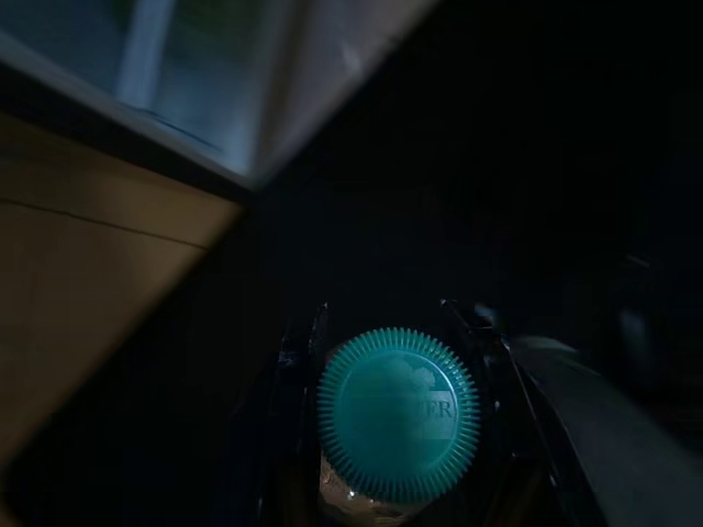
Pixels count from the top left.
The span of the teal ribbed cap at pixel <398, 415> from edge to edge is 2.7 cm.
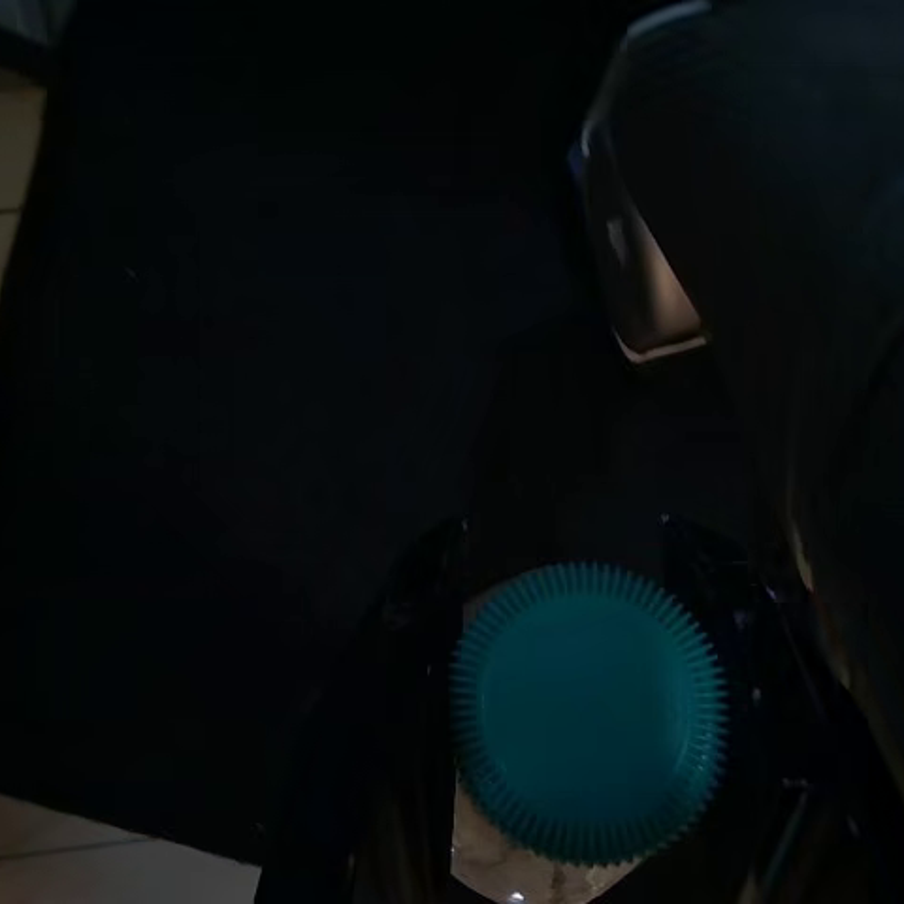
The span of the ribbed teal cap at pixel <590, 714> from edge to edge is 2.8 cm.
